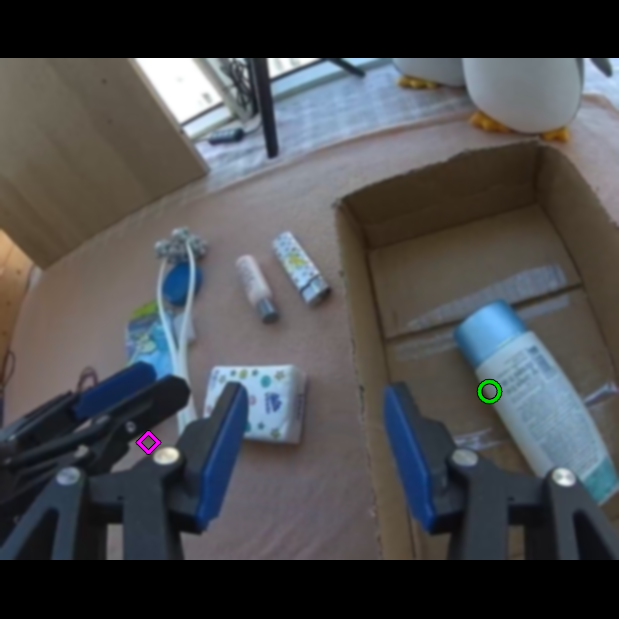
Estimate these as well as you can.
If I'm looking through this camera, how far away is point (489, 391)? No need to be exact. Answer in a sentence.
Its depth is about 175 mm.
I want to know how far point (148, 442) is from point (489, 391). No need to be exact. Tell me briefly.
Around 300 mm, point to point.
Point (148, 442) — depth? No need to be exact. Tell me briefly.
About 296 mm.
